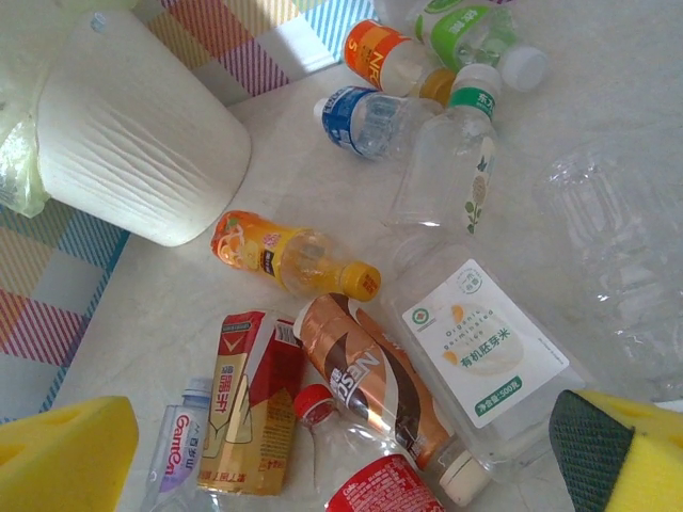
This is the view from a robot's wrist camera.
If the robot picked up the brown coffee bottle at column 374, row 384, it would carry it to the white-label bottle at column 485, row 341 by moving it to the right in the frame.
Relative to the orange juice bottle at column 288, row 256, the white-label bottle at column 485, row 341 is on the right in the image.
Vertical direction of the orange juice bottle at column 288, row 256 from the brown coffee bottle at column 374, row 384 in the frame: up
